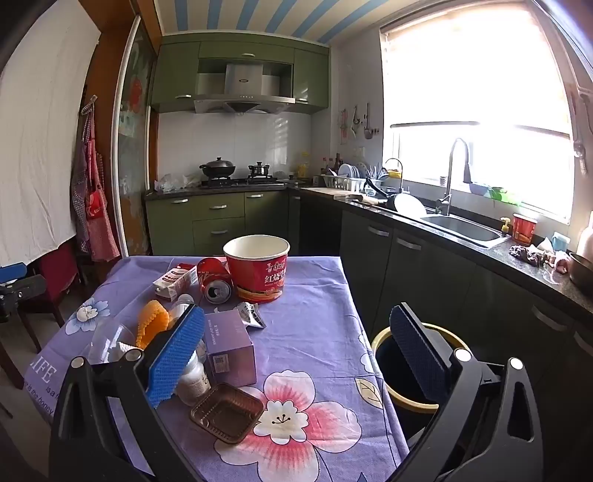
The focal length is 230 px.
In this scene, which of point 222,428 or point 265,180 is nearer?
point 222,428

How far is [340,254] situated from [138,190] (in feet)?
5.203

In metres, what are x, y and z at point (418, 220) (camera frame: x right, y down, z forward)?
(0.522, -0.103, 0.854)

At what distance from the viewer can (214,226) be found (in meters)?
1.884

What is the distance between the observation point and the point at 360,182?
1.531 m

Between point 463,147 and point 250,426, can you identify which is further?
point 463,147

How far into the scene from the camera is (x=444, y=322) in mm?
652

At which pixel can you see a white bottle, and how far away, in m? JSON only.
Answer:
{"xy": [193, 382], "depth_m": 0.201}

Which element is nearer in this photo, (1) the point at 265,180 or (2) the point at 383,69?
(2) the point at 383,69

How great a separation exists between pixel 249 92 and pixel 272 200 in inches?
43.03

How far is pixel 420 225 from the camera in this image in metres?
0.785

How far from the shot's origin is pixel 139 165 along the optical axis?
147.0cm

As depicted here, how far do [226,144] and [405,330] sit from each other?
8.032 ft

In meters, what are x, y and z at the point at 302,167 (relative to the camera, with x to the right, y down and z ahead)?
(0.085, -0.834, 2.373)

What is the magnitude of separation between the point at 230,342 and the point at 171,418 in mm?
136

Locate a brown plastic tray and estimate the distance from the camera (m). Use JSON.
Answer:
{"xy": [227, 412], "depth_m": 0.212}

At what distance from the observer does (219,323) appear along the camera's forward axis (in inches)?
10.68

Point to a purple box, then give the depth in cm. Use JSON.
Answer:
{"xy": [230, 347], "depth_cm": 23.3}

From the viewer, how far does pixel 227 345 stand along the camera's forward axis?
234mm

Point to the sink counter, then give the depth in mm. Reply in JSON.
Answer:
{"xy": [460, 226], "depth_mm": 909}

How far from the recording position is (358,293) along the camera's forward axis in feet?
3.838
